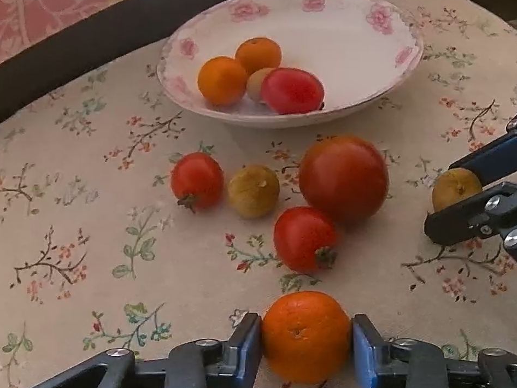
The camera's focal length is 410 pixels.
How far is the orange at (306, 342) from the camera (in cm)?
14.5
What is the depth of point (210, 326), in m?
0.17
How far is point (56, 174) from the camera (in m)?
0.24
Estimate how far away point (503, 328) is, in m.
0.17
